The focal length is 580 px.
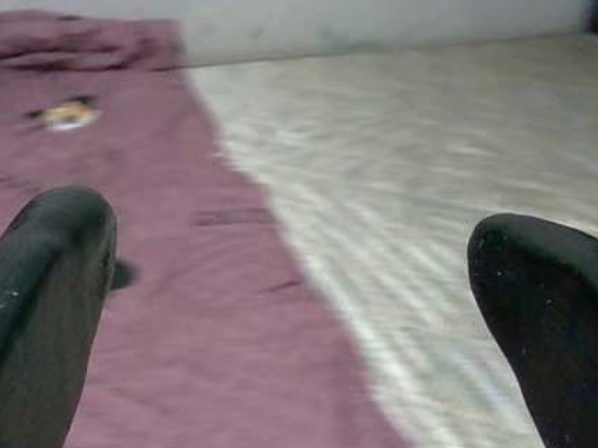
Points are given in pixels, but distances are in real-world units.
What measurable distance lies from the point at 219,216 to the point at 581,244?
695 mm

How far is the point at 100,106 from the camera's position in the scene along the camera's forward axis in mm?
1003

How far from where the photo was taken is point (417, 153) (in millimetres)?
995

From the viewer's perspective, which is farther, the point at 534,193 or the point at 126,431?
the point at 534,193

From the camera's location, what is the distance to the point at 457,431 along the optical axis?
1.762 ft

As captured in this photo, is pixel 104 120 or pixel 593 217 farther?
pixel 104 120

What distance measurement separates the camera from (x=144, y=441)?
1.584ft

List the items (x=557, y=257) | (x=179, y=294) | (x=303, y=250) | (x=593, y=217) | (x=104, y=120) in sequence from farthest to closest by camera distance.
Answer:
1. (x=104, y=120)
2. (x=593, y=217)
3. (x=303, y=250)
4. (x=179, y=294)
5. (x=557, y=257)

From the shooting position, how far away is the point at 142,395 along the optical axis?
1.715 feet

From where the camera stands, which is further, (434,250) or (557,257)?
(434,250)

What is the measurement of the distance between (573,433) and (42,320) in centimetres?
6.9

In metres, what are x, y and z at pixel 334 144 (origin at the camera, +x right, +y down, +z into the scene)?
(0.060, -0.139, 1.005)

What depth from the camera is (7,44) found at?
3.486 ft

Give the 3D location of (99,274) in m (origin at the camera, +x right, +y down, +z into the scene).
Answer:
(-0.033, 0.008, 0.095)

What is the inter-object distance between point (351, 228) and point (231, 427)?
0.36 meters

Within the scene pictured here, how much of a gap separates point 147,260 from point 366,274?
262mm

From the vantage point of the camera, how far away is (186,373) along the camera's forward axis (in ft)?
1.80

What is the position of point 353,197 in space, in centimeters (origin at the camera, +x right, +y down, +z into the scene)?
(7.8, -4.0, 86.1)

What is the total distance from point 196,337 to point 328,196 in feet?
1.14

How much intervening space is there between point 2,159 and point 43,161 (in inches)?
2.41

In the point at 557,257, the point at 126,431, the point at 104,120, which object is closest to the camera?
the point at 557,257

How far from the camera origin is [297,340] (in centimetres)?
59.0

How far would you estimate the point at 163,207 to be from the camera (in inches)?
30.13
